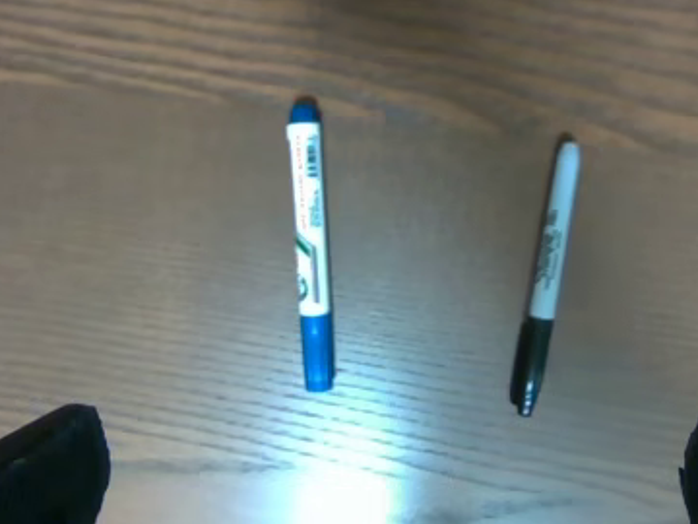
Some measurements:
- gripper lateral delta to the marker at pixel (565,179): right: 85 mm
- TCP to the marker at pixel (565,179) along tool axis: 213 mm
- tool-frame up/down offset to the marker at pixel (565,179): down: 46 mm
